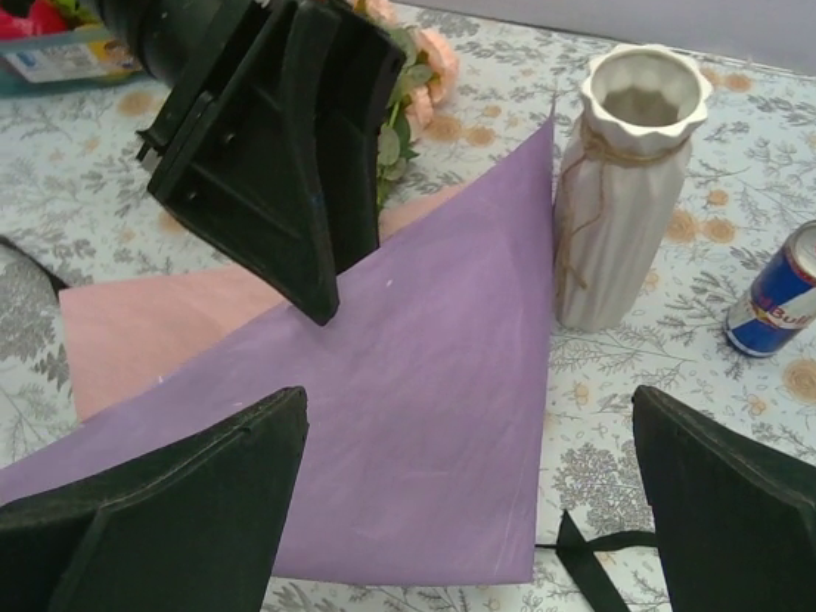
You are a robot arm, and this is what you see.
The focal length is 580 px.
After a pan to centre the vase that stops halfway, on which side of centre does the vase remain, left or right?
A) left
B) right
B) right
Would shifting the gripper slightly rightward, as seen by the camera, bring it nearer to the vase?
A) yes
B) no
A) yes
